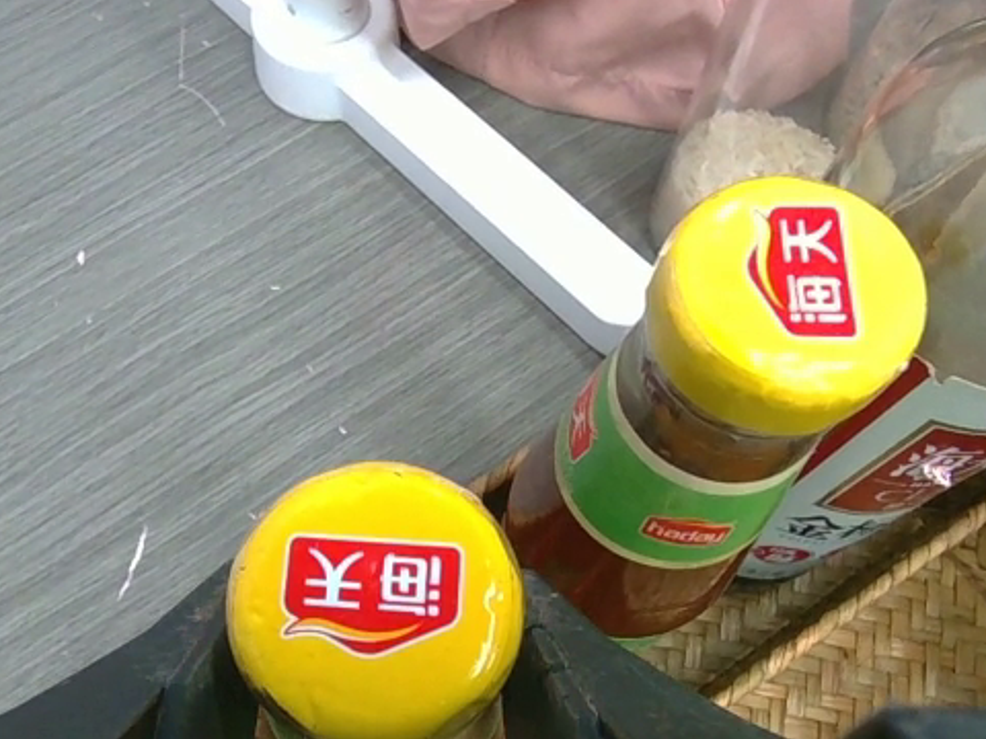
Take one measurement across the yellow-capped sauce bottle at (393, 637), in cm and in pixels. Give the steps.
Real size ≈ 3.4 cm
Endpoints: (258, 697), (520, 583)
Size in the image = √((520 - 258)² + (697 - 583)²) = 286 px
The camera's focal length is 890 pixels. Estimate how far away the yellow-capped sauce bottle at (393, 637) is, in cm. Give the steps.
Distance from the camera = focal length · real size / size in the image = 890 · 3.4 / 286 = 10.6 cm
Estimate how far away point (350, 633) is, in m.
0.102
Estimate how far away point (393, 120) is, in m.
0.330
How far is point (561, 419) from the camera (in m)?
0.169
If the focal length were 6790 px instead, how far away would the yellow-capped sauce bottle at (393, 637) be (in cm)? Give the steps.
Distance from the camera = focal length · real size / size in the image = 6790 · 3.4 / 286 = 80.7 cm
